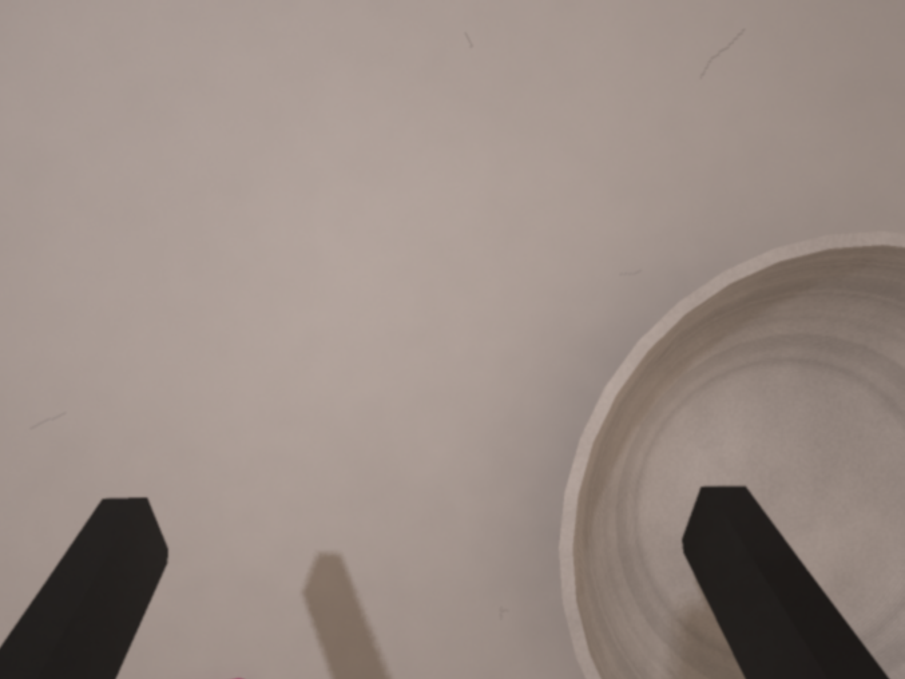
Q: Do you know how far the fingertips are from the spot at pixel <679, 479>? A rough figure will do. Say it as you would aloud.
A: Nine centimetres
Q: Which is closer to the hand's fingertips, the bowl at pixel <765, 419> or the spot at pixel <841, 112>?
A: The bowl
